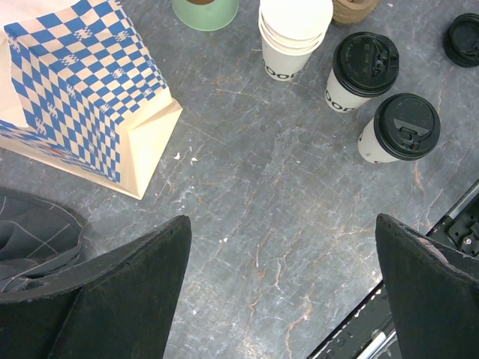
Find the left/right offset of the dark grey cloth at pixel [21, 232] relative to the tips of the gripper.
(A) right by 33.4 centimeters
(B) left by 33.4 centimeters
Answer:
B
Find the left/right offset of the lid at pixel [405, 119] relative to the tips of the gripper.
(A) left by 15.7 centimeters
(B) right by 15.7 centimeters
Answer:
B
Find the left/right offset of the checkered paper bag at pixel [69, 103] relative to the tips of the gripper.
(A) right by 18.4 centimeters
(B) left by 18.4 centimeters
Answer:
B
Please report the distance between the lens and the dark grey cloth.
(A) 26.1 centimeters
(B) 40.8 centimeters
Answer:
B
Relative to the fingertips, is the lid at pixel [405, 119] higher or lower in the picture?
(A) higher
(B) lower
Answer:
A
